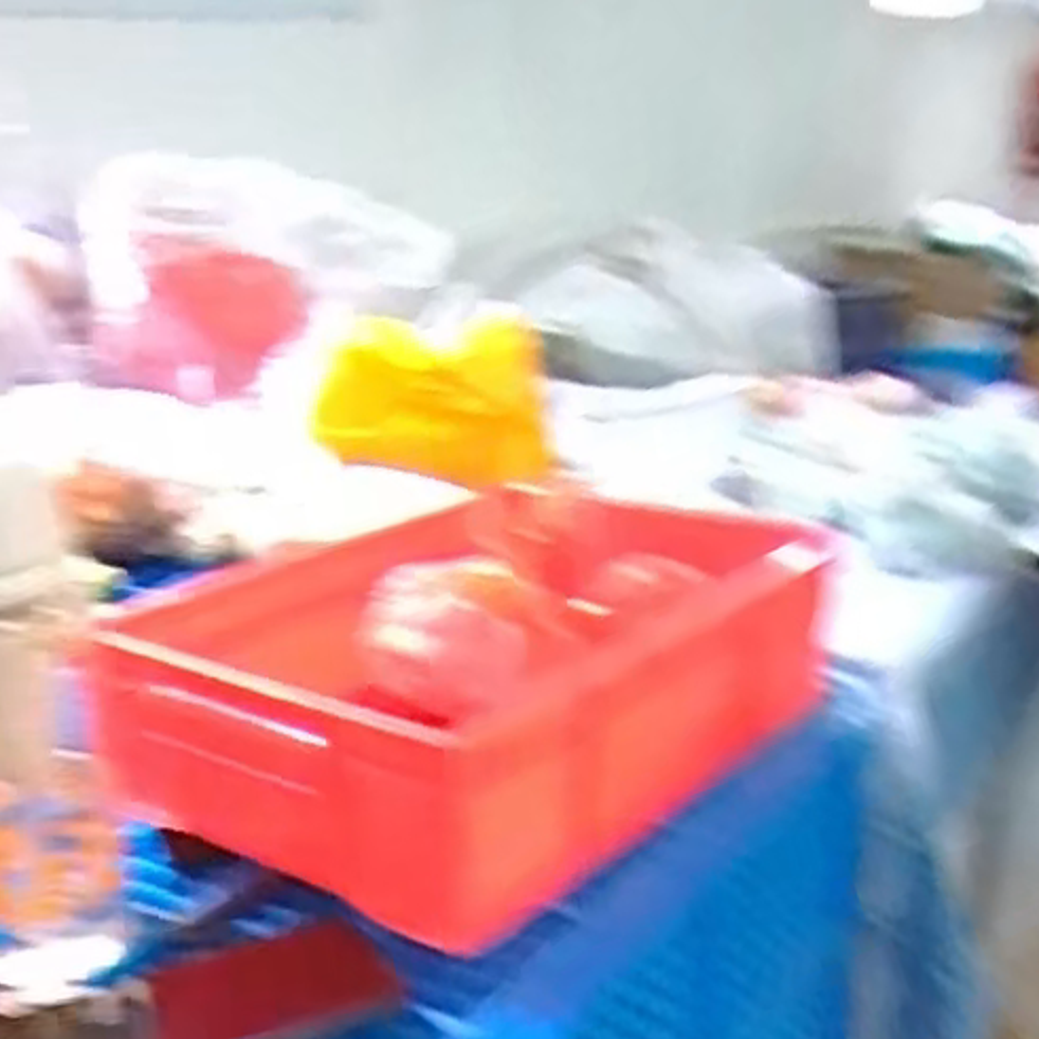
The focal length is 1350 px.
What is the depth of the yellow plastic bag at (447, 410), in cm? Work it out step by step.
Edges: (308, 410), (547, 410)
Actual size ≈ 21.2 cm
Apparent size = 547 - 308 = 239 px
Distance = focal length × actual size / apparent size = 1350 × 21.2 / 239 = 119.7 cm
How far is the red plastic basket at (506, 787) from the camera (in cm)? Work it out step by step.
Edges: (98, 760), (835, 558)
Actual size ≈ 40.3 cm
Apparent size = √((835 - 98)² + (760 - 558)²) = 764 px
Distance = focal length × actual size / apparent size = 1350 × 40.3 / 764 = 71.2 cm
